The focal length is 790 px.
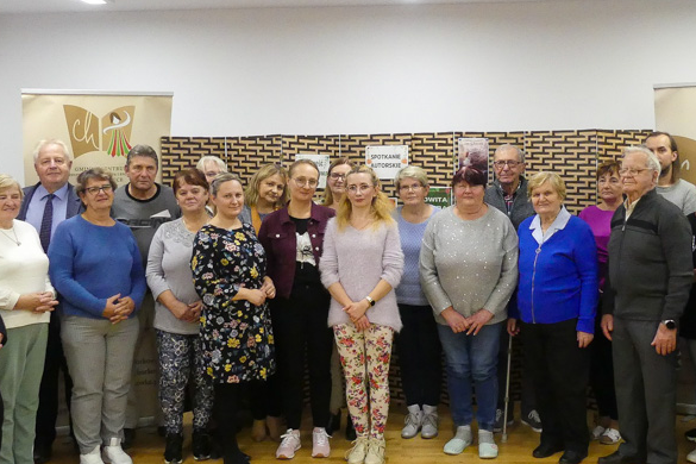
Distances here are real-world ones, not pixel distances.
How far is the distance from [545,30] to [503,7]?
363 millimetres

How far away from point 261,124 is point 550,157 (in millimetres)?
2283

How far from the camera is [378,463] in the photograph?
4.17m

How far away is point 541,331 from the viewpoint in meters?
4.12

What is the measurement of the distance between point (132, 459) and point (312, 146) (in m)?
2.48

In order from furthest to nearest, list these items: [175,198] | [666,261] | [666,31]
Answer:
[666,31], [175,198], [666,261]

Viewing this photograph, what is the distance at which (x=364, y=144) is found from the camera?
18.6 feet

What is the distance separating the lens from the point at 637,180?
3.77 metres

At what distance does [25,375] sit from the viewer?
12.6 ft

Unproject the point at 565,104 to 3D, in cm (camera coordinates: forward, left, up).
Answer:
(600, -167, 98)

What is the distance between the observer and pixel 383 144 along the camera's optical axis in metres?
5.64

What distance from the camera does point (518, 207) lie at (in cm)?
476

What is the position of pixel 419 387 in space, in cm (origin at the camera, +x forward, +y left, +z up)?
(469, -43, -93)

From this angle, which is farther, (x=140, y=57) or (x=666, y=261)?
(x=140, y=57)

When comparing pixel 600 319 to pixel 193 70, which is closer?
pixel 600 319

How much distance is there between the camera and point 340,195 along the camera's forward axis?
4523mm

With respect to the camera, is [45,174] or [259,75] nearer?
[45,174]

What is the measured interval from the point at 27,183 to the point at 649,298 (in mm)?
4453

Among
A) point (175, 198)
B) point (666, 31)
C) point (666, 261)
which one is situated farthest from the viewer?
point (666, 31)

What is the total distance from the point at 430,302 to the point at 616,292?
1.00 meters

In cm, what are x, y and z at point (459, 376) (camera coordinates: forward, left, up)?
(437, -63, -81)

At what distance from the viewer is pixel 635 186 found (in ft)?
12.4

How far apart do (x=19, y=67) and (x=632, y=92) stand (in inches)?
190
